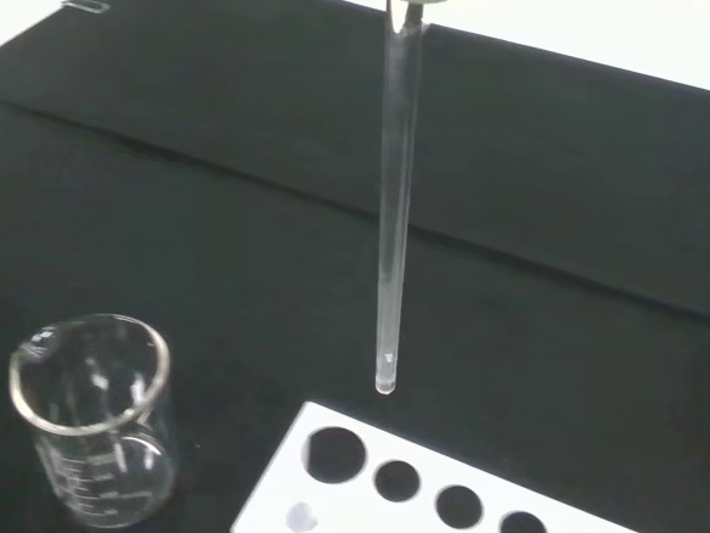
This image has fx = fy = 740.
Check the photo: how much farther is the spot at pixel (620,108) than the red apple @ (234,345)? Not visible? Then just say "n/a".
n/a
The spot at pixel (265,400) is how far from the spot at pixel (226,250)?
approx. 0.140 metres
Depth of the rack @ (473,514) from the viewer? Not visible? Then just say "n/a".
approx. 0.324 metres
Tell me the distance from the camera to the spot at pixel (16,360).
approx. 0.358 metres
